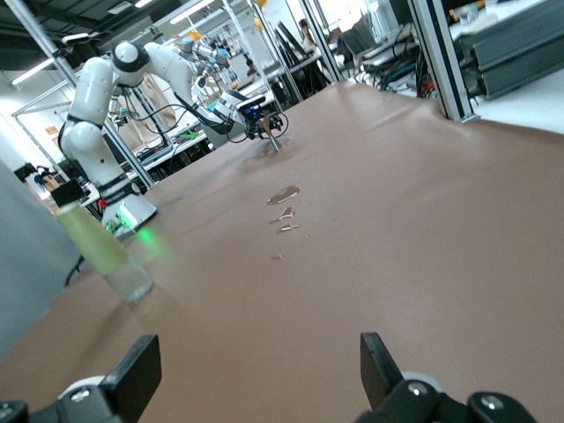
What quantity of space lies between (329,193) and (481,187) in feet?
0.96

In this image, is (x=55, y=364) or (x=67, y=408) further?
(x=55, y=364)

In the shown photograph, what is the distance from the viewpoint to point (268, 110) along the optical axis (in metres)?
1.26

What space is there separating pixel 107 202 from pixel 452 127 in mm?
1093

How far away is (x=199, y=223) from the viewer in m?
0.96

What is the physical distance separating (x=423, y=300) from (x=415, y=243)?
9.9 cm

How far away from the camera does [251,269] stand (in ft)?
1.98

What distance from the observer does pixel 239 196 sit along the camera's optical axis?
982 mm

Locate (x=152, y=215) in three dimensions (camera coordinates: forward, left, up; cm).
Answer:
(132.7, 51.6, -1.0)

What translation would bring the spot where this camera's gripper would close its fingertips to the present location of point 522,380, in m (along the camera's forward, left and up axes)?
(0.096, -0.194, -0.069)

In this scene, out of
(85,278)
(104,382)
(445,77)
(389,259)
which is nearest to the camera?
(104,382)

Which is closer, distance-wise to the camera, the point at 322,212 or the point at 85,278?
the point at 322,212

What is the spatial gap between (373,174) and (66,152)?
97.3 centimetres

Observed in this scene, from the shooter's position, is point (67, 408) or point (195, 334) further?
point (195, 334)

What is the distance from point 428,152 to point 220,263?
0.45 meters

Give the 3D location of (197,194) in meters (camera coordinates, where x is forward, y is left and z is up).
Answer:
(1.258, 0.319, 0.068)

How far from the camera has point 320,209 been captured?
665 mm

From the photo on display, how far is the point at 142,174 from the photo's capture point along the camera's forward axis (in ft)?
6.06

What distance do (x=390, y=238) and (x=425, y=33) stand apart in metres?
0.40

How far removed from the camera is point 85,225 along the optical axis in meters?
0.65

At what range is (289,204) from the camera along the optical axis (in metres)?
0.76

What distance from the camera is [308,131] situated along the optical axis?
4.031 feet

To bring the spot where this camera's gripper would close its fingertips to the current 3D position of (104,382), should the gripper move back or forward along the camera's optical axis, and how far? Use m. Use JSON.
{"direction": "back", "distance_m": 0.049}

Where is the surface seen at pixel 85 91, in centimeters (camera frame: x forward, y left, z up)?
(111.0, 65.4, 40.0)

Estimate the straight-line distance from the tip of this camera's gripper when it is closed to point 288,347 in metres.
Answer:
0.26

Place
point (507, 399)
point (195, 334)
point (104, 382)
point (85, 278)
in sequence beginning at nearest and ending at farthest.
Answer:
1. point (507, 399)
2. point (104, 382)
3. point (195, 334)
4. point (85, 278)

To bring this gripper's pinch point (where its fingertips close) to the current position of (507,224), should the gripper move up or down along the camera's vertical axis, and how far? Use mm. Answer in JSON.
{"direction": "up", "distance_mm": 46}
